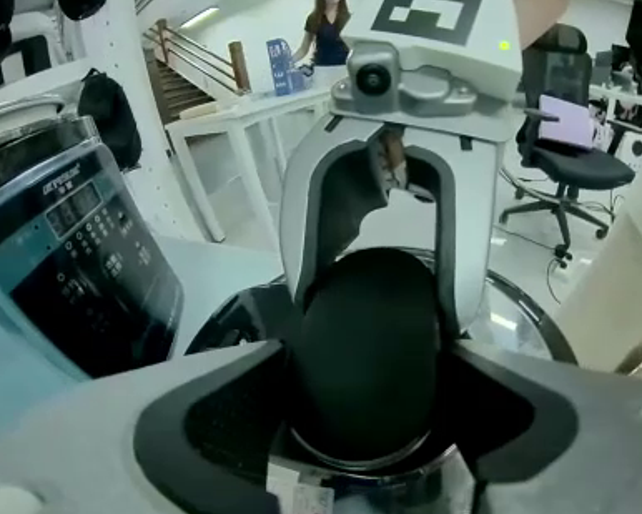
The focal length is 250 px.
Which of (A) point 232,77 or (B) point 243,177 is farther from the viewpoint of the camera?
(A) point 232,77

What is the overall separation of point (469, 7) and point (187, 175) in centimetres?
153.2

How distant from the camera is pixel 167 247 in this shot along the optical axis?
354 millimetres

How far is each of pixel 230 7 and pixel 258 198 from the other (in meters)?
4.859

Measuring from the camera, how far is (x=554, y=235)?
1.008 metres

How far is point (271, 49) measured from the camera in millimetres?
1076

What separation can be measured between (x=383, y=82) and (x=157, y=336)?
0.701 ft

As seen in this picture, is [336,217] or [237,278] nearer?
[336,217]

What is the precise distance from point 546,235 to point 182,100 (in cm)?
471.9

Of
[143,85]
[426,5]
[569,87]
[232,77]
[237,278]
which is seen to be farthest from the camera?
[232,77]

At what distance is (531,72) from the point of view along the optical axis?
0.835m

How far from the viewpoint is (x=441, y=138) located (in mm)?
105

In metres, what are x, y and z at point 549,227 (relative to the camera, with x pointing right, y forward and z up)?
(1.273, 1.058, 0.130)

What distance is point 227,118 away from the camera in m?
0.908

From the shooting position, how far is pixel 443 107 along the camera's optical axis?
3.85 inches

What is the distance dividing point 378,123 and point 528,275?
120.6 centimetres

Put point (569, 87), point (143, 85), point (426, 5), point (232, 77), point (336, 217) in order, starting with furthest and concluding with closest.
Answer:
point (232, 77)
point (143, 85)
point (569, 87)
point (336, 217)
point (426, 5)

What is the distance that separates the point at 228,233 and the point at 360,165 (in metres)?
1.667

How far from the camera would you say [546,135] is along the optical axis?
857mm

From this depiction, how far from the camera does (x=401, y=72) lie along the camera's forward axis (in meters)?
0.100

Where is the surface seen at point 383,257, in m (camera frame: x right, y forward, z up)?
(0.029, 0.114, 0.000)

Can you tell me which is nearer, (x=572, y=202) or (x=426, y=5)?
(x=426, y=5)

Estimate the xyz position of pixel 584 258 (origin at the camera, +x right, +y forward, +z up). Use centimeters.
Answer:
(130.5, 86.2, -6.0)
